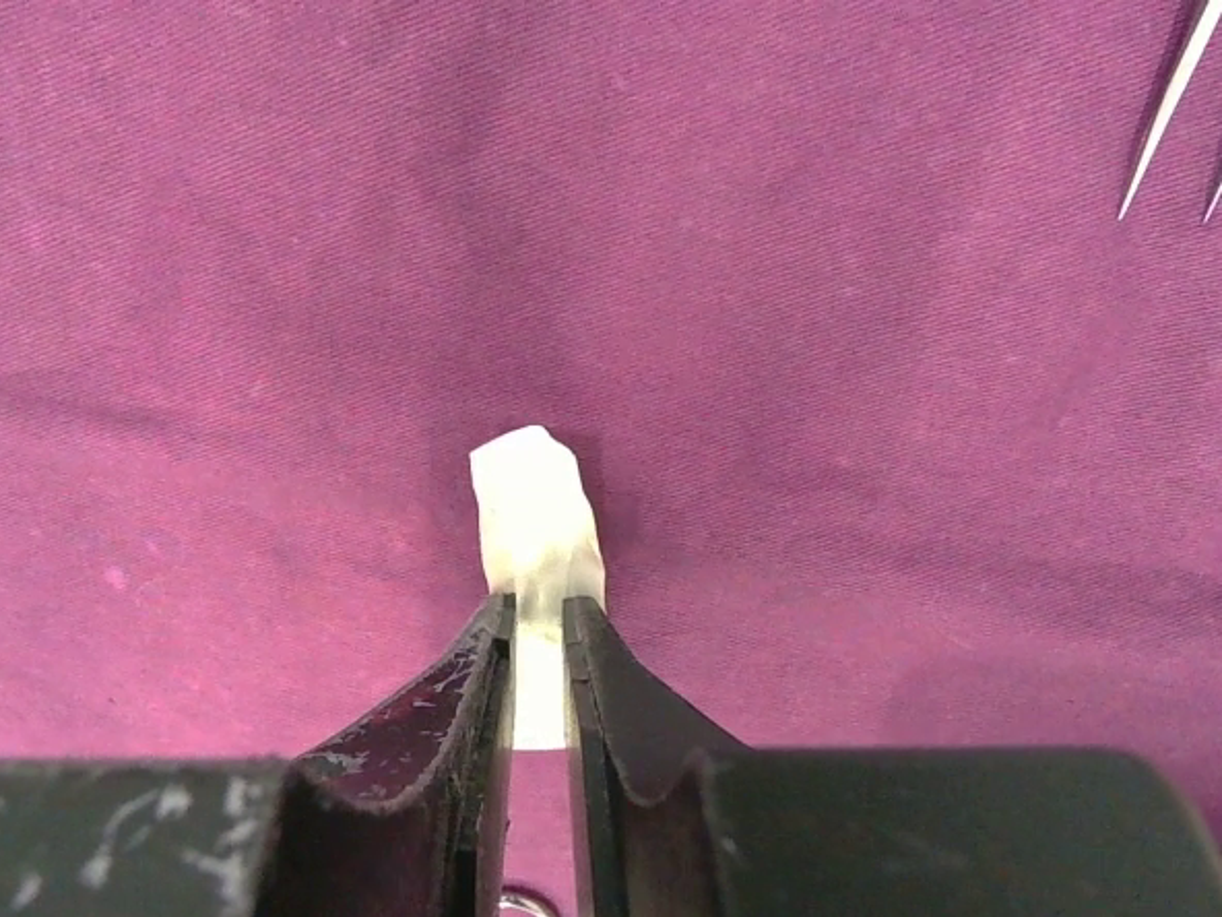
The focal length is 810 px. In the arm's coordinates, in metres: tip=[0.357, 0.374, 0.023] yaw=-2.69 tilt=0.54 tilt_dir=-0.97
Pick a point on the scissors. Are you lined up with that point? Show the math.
Scissors: at (1161, 118)
Where the gripper would land: (541, 612)
Error right in the image ≈ 0.087 m
Error up in the image ≈ 0.083 m
Image right, in the arm's axes = (cos(yaw), sin(yaw)) = (cos(-2.69), sin(-2.69)) = (-0.900, -0.436)
Image up, in the arm's axes = (-sin(yaw), cos(yaw)) = (0.436, -0.900)
Move = error right · image right + error up · image up = 0.087 · (-0.900, -0.436) + 0.083 · (0.436, -0.900) = (-0.042, -0.113) m
Goal = tip + move = (0.357, 0.374) + (-0.042, -0.113) = (0.315, 0.261) m
Distance to move = √((-0.042)² + (-0.113)²) = 0.121 m
Lined up (within 0.02 m)? 0.121 ≥ 0.02, so no
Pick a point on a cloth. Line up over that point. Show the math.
Cloth: at (246, 259)
Where the gripper would land: (541, 612)
Error right in the image ≈ -0.048 m
Error up in the image ≈ 0.062 m
Image right, in the arm's axes = (cos(yaw), sin(yaw)) = (cos(-2.69), sin(-2.69)) = (-0.900, -0.436)
Image up, in the arm's axes = (-sin(yaw), cos(yaw)) = (0.436, -0.900)
Move = error right · image right + error up · image up = -0.048 · (-0.900, -0.436) + 0.062 · (0.436, -0.900) = (0.070, -0.035) m
Goal = tip + move = (0.357, 0.374) + (0.070, -0.035) = (0.427, 0.339) m
Distance to move = √(0.070² + (-0.035)²) = 0.078 m
Lined up already (within 0.02 m)? 0.078 ≥ 0.02, so no
